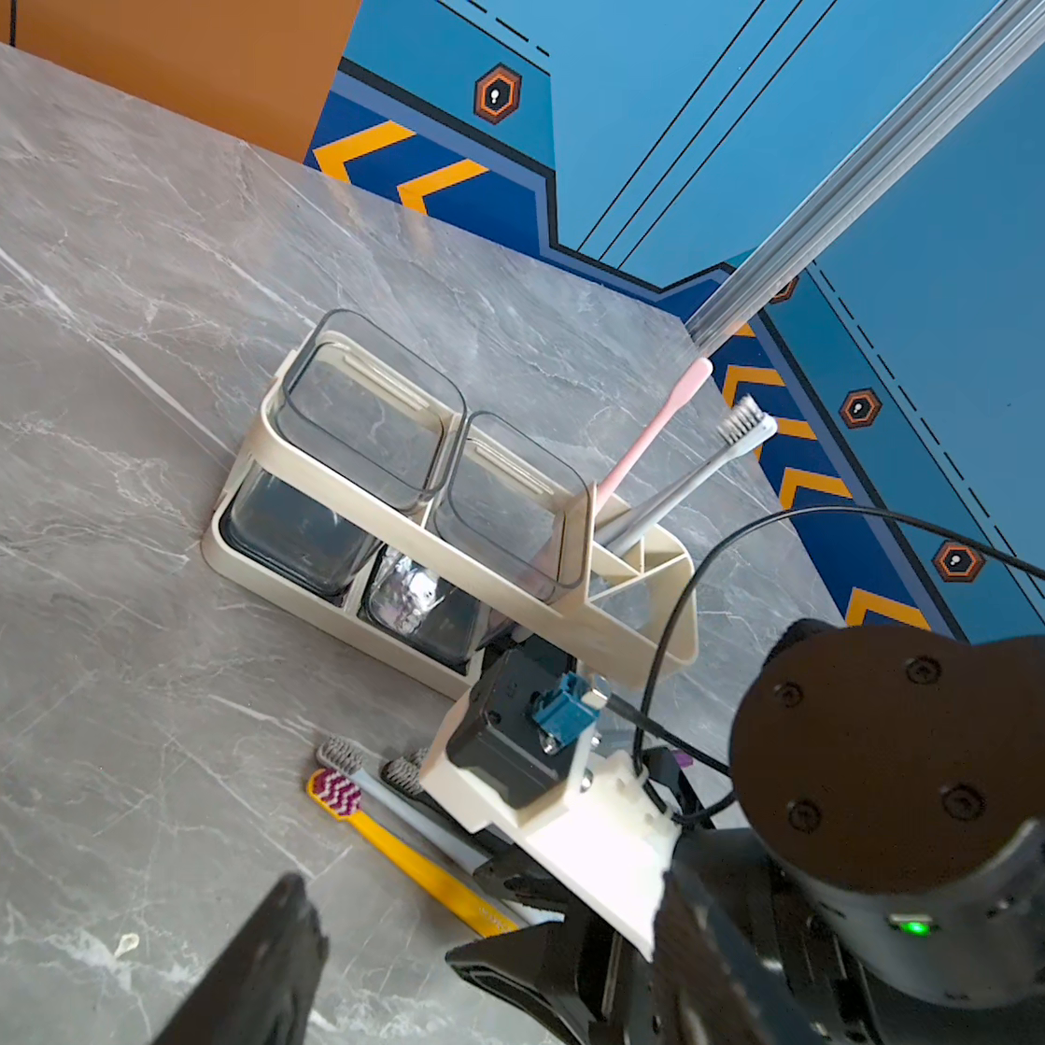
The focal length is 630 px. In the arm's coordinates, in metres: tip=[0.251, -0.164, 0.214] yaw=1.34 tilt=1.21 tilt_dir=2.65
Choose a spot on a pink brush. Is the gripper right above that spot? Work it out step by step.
Pink brush: at (686, 383)
Going straight down, the gripper lands at: (176, 1003)
Error right in the picture ≈ 0.121 m
Error up in the picture ≈ 0.219 m
Picture right, in the arm's axes = (cos(yaw), sin(yaw)) = (cos(1.34), sin(1.34)) = (0.229, 0.973)
Picture up, in the arm's axes = (-sin(yaw), cos(yaw)) = (-0.973, 0.229)
Move = error right × picture right + error up × picture up = 0.121 × (0.229, 0.973) + 0.219 × (-0.973, 0.229) = (-0.185, 0.168) m
Target = tip + move = (0.251, -0.164) + (-0.185, 0.168) = (0.066, 0.004) m
Length of the move = √((-0.185)² + 0.168²) = 0.250 m
Lined up (within 0.02 m)? 0.250 ≥ 0.02, so no
